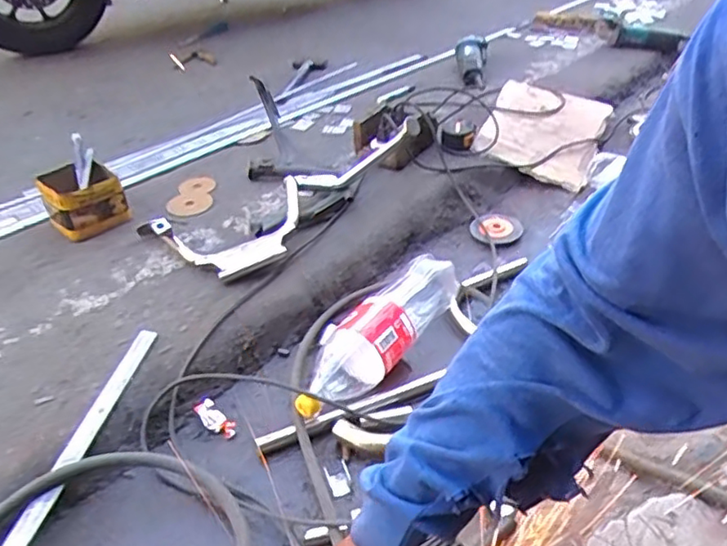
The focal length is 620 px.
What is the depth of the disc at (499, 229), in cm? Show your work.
Edge pixels: (469, 225), (523, 232)
Actual size ≈ 10.6 cm
Apparent size = sqrt((523 - 469)^2 + (232 - 225)^2) = 54 px
Distance = focal length * actual size / apparent size = 620 * 10.6 / 54 = 121.7 cm
